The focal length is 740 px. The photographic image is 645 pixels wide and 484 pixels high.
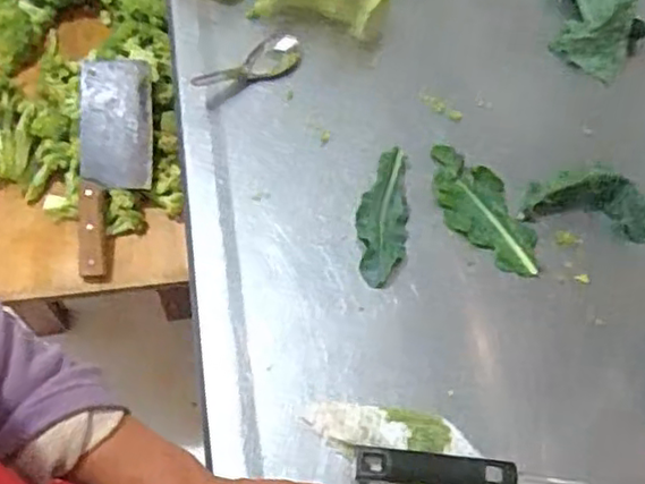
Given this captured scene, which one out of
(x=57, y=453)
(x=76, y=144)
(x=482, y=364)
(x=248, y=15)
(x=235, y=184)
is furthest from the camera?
(x=76, y=144)

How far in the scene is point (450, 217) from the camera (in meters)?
0.66

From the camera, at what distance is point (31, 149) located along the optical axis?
0.95 m

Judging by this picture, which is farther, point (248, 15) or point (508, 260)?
point (248, 15)

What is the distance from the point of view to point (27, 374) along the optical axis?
42.0 cm

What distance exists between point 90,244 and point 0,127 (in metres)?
0.19

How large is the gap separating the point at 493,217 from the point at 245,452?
29.3cm

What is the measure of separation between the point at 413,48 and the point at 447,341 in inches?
11.92

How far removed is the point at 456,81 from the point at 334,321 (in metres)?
0.27

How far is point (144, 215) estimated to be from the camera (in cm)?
95.1

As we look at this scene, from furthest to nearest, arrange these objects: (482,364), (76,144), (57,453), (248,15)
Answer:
(76,144), (248,15), (482,364), (57,453)

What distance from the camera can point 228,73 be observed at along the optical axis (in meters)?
0.71

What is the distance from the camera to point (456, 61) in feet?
2.42

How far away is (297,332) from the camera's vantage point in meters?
0.61

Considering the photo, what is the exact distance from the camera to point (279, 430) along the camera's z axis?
570 millimetres

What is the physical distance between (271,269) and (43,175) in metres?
0.45

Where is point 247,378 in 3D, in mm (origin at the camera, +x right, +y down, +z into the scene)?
(-60, 109, 589)

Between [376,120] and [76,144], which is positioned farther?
[76,144]

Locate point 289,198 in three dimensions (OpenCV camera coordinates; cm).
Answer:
(-2.9, -3.9, 66.8)

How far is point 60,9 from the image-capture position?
1.09 m

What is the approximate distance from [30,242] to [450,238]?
556mm

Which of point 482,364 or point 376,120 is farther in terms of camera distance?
point 376,120

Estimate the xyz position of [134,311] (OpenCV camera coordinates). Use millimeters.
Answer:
(-351, 129, 1380)
